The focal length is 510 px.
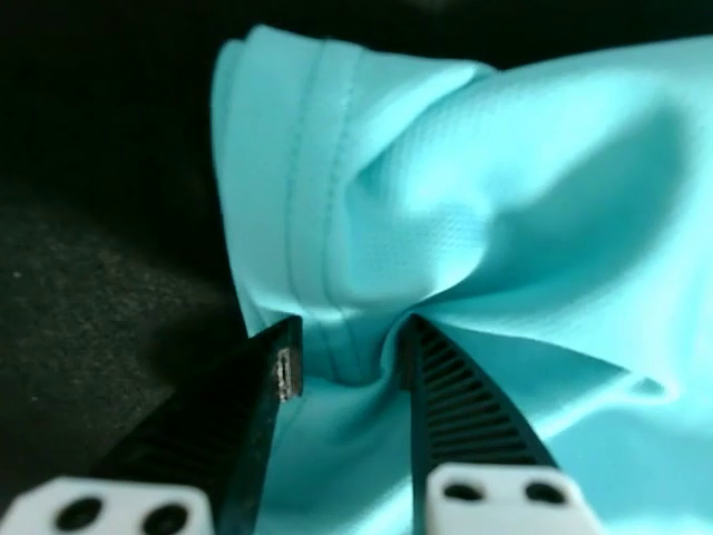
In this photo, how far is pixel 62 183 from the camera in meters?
0.125

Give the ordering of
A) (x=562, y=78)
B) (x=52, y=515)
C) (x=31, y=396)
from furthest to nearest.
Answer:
(x=31, y=396)
(x=562, y=78)
(x=52, y=515)

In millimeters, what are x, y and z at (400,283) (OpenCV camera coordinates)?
(14, 6, 126)

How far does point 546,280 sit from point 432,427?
0.060 metres

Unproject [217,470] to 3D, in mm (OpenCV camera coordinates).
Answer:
(-20, 34, 82)

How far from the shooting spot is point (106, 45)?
0.365ft

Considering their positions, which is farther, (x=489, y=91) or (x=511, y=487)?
(x=489, y=91)

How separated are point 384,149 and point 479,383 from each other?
0.181 ft

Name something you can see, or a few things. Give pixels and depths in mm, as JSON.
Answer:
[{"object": "teal shirt", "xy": [468, 167], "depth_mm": 119}]

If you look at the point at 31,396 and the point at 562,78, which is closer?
the point at 562,78

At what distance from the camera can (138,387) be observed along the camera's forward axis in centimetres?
15.3

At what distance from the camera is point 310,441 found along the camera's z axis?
0.142 meters

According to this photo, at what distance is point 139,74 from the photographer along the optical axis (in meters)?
0.114

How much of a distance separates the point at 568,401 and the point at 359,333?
0.060 meters

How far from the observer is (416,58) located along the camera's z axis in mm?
113

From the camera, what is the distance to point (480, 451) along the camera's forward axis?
8.7 centimetres

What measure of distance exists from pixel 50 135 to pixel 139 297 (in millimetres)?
46

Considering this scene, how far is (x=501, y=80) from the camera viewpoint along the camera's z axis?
0.113 meters
